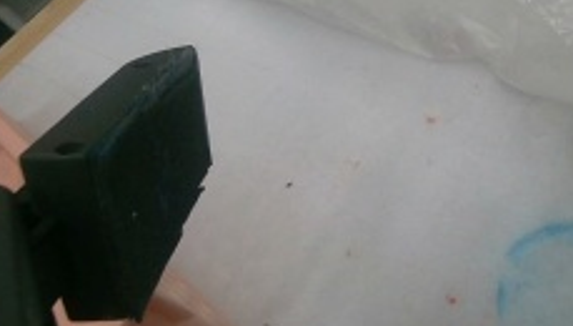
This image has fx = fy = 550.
The 3D distance between the surface at (x=361, y=244) and the surface at (x=316, y=214) comes to 2.4 cm.
The segment joining the surface at (x=414, y=73) and the surface at (x=243, y=219) has a length of 9.3 cm.
Judging by eye, the surface at (x=414, y=73) is 22.7 cm from the camera.
Relative to the camera, the surface at (x=361, y=244) sits at a depth of 19.5 cm.
The surface at (x=28, y=204) sits 8.0 cm from the camera.
Looking through the camera, the surface at (x=306, y=23) is about 28.2 cm away.
Measured point to point, the surface at (x=306, y=23) and the surface at (x=391, y=134) are 9.6 cm apart.
